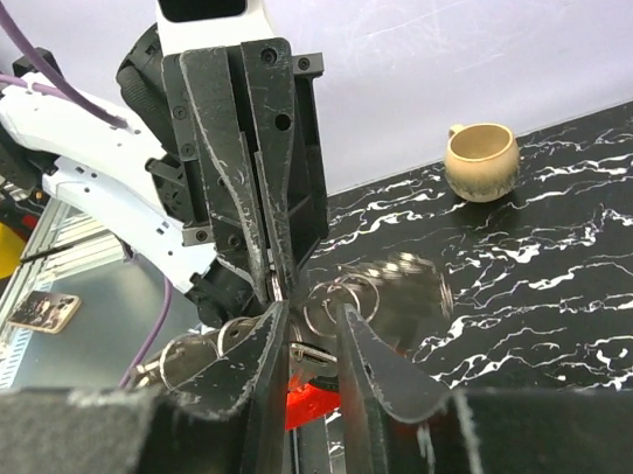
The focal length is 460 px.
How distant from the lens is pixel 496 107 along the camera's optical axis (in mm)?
777

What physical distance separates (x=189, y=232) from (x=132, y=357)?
510mm

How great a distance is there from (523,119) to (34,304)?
0.937 metres

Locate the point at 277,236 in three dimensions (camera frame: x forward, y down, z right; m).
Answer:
(0.177, 0.000, -0.015)

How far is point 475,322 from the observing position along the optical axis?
0.540 metres

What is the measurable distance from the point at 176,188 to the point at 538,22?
0.618m

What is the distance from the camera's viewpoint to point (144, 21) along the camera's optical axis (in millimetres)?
650

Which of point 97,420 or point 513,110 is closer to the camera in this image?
point 97,420

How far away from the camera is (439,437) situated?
0.032m

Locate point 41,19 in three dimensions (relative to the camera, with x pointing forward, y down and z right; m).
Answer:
(0.641, -0.303, -0.383)

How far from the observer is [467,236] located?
0.636 m

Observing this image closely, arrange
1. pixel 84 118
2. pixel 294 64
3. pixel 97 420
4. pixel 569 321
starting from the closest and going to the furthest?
1. pixel 97 420
2. pixel 294 64
3. pixel 84 118
4. pixel 569 321

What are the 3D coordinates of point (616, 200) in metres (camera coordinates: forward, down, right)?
(0.599, -0.049, 0.396)

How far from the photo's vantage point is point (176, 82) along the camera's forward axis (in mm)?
218

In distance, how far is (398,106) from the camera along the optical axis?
29.95 inches

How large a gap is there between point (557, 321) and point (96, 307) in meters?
0.707

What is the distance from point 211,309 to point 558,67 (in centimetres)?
65.8

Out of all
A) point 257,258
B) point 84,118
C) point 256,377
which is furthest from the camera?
point 84,118

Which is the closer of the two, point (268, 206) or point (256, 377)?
point (256, 377)

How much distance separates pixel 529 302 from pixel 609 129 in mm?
348

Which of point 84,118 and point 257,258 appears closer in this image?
point 257,258

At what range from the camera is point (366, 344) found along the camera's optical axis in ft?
0.332

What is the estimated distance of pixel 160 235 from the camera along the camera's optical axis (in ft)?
1.658
